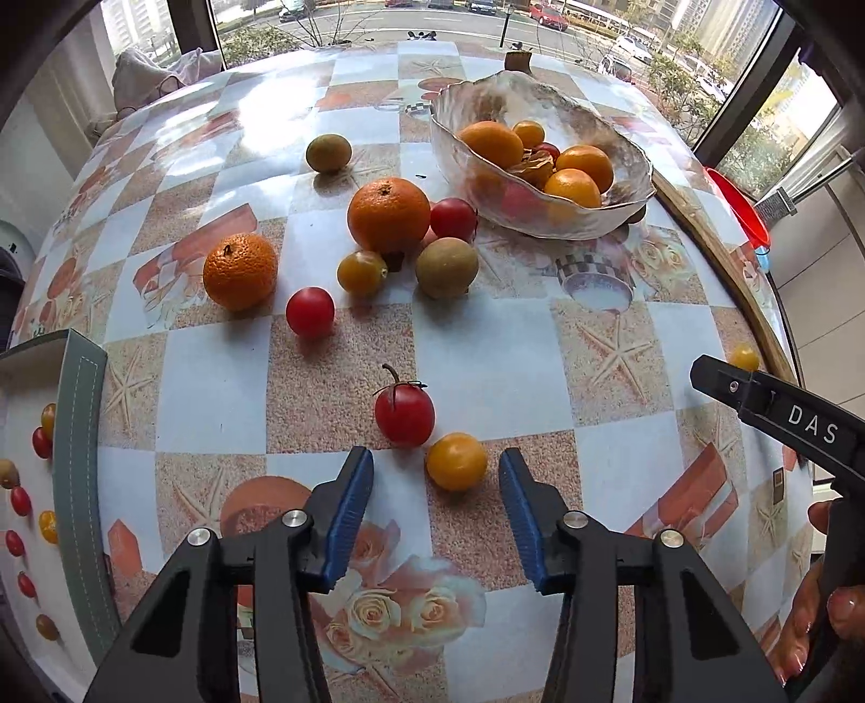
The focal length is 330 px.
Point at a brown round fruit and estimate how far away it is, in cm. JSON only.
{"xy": [328, 152], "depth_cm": 15.6}
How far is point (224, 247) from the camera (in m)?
0.118
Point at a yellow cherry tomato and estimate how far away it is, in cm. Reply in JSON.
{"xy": [458, 457], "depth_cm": 11.3}
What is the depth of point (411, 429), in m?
0.115
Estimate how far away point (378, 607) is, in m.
0.107
